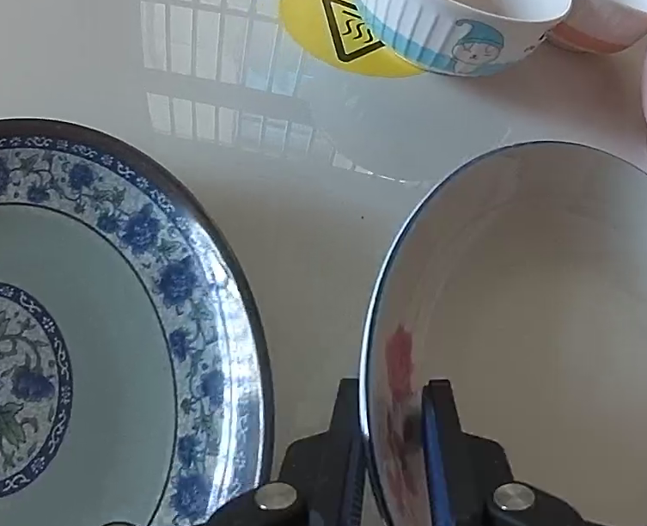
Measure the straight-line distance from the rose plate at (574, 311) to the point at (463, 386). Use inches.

2.2 inches

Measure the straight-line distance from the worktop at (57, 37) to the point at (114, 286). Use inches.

6.2 inches

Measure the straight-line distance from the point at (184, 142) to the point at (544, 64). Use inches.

8.8 inches

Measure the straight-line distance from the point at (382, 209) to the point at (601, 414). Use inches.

4.8 inches

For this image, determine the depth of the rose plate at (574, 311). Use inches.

6.9 inches

